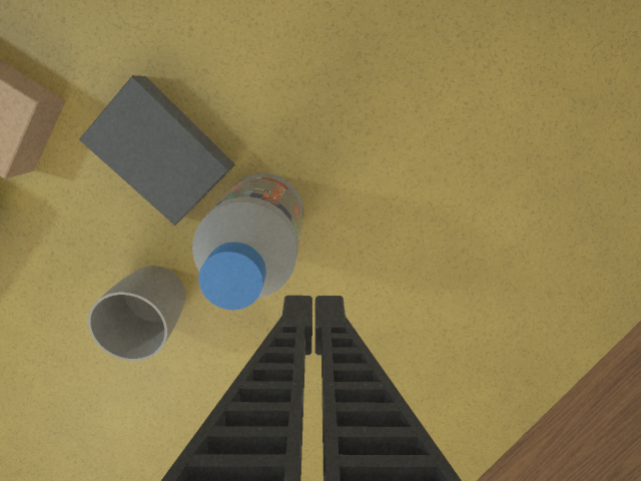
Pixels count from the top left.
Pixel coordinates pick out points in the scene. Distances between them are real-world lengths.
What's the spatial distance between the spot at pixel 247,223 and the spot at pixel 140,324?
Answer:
about 0.171 meters
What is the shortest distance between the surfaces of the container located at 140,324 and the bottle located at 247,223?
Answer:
about 0.056 meters
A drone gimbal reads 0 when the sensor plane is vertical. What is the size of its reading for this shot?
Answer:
about 70°
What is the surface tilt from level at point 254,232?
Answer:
about 57°
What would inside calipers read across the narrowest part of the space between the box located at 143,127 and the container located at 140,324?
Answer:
about 0.043 meters
